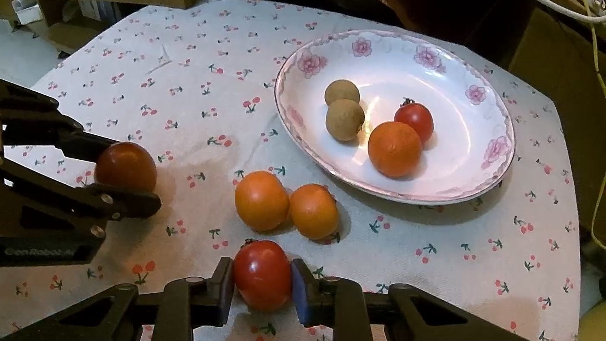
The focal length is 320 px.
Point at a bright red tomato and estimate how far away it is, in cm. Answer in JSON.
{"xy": [262, 275], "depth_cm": 12.7}
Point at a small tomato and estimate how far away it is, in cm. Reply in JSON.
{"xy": [414, 120], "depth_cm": 19.4}
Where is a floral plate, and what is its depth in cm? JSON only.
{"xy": [473, 182], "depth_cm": 16.7}
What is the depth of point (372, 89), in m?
0.244
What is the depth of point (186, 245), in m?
0.186
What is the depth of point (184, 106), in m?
0.257
